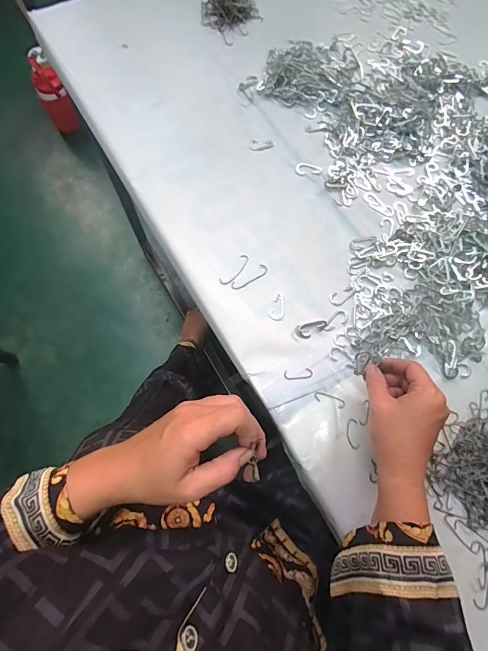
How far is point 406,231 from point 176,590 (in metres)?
0.482

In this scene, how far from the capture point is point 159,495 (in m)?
0.255

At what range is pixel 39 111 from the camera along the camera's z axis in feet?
5.054

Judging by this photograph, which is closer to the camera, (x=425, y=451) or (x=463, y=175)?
(x=425, y=451)

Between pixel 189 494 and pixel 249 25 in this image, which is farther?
pixel 249 25

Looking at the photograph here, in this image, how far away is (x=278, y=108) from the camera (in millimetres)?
555

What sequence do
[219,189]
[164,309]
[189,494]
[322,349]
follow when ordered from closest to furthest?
[189,494] → [322,349] → [219,189] → [164,309]

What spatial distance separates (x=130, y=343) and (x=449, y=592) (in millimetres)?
1128

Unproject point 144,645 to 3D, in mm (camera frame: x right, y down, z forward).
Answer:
(-57, 185, 202)

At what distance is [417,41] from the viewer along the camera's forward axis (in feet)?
1.969

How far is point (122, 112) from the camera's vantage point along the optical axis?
53.8 centimetres

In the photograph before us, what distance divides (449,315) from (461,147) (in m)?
0.281

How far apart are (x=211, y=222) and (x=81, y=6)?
19.26 inches

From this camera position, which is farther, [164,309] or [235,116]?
[164,309]

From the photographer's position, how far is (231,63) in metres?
0.581

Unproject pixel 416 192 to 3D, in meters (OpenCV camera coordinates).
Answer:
(0.253, -0.195, 0.512)

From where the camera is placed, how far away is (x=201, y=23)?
606mm

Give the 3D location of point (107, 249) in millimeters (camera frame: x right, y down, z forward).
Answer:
(-539, -301, 1375)

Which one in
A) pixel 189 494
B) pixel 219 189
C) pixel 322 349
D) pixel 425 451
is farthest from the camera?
pixel 219 189

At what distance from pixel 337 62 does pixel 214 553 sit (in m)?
0.715

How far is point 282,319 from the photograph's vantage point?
1.447 feet

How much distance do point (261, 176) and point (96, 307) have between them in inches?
38.67

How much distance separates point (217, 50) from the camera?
58.9 cm
